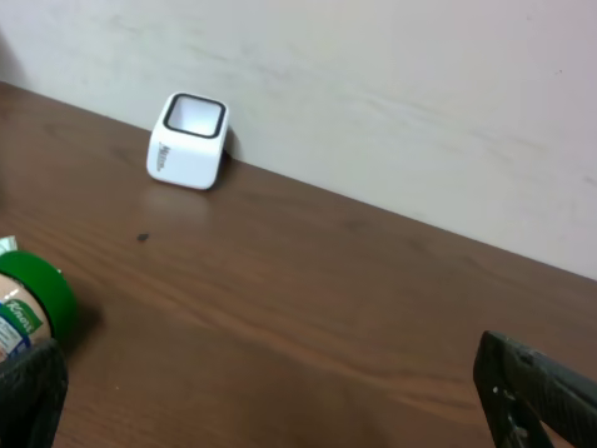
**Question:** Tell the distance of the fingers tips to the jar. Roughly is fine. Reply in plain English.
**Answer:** Roughly 18 cm.

